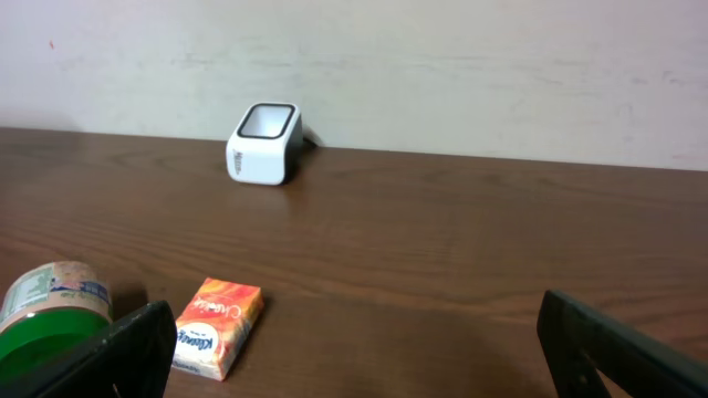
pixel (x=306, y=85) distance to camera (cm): 59.2
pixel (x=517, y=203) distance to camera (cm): 46.6
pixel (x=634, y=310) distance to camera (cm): 31.0
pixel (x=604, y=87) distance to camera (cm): 50.4
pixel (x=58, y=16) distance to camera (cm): 62.2
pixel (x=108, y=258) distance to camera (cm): 38.3
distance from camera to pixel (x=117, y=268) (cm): 36.9
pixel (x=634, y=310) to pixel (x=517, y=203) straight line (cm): 18.2
